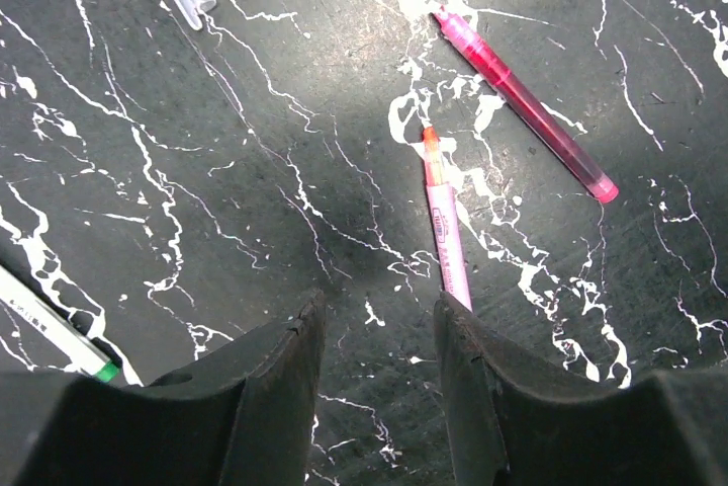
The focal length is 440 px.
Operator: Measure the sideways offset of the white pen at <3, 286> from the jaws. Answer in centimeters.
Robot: left: 17.7 cm
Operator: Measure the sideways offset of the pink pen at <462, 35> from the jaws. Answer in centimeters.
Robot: right: 3.5 cm
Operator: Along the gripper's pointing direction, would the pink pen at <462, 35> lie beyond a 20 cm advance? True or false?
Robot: false
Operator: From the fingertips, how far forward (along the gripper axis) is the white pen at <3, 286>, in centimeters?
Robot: 3.4 cm
